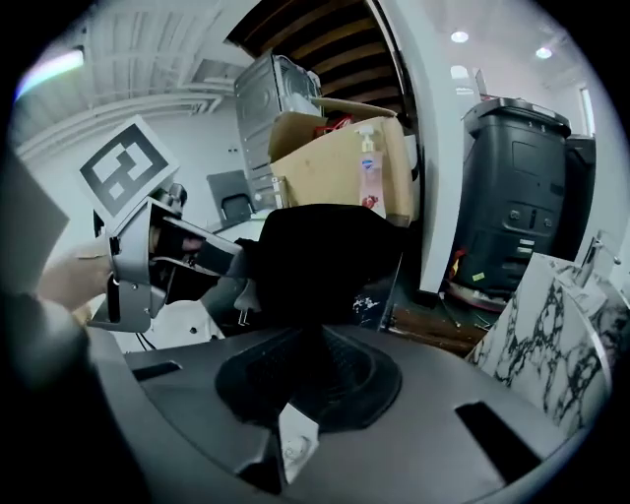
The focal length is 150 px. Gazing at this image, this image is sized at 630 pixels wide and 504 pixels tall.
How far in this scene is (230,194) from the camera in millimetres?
2098

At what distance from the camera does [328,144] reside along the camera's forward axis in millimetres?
409

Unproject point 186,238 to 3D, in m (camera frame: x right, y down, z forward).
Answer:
(-0.097, -0.008, 0.092)

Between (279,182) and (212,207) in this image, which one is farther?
(212,207)

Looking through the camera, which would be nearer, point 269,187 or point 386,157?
point 386,157

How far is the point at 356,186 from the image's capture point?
0.439 meters

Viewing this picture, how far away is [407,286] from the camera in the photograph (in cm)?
85.5

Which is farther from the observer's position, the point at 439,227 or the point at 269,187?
the point at 269,187

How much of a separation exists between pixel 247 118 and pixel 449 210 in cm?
135.9

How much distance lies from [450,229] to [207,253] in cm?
75.0

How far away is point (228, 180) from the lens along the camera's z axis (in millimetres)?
2050

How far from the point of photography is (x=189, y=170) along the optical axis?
1608mm

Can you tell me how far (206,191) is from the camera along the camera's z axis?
6.101ft

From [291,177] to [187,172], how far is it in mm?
2140

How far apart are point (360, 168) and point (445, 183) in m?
0.382

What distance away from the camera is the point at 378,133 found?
313 millimetres

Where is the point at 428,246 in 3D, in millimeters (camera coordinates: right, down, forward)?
(566, -11, 635)

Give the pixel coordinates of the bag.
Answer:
[320, 261]
